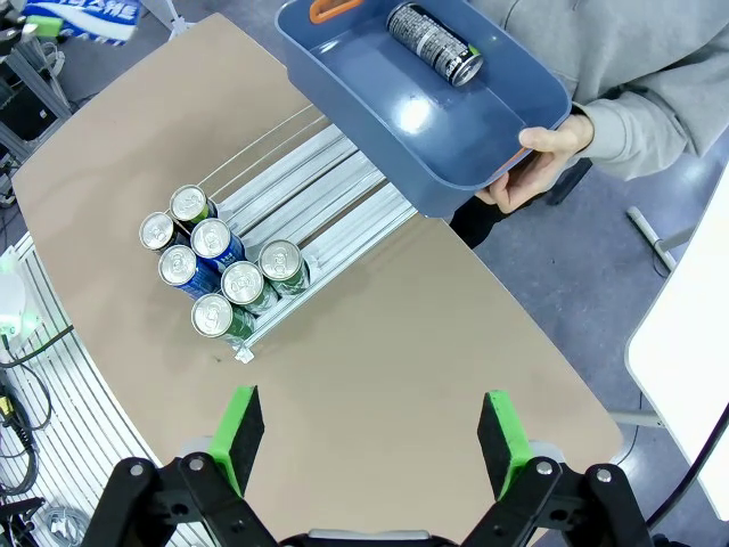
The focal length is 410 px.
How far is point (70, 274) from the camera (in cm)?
60.2
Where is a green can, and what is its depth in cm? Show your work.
Location: (281, 262)
Opposite edges: (266, 277), (303, 259)
Span in pixels = √((303 - 266)² + (277 - 259)²) = 41 px
Physical span ≈ 4.9 cm
Distance = focal length · physical span / span in pixels = 410 · 4.9 / 41 = 49.0 cm
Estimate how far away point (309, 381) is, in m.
0.589
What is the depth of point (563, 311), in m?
1.558
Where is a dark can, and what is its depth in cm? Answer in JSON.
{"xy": [414, 27], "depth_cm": 41.1}
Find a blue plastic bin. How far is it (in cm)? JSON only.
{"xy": [441, 139], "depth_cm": 43.5}
